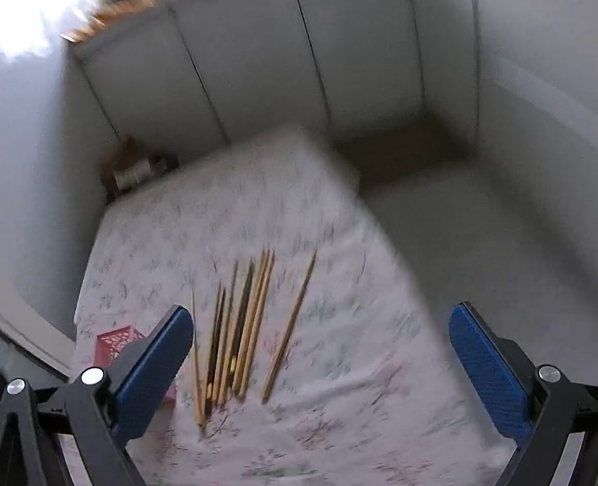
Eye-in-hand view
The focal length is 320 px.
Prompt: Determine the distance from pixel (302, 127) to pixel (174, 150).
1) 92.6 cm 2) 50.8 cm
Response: 2) 50.8 cm

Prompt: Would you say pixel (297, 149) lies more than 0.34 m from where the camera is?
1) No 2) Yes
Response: 2) Yes

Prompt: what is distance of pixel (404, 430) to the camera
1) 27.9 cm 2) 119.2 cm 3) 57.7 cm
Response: 1) 27.9 cm

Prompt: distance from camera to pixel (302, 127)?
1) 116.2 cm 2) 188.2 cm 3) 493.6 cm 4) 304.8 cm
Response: 1) 116.2 cm

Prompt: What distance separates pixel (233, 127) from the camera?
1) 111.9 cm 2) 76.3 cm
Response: 1) 111.9 cm

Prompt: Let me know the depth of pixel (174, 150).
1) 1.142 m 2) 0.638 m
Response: 1) 1.142 m

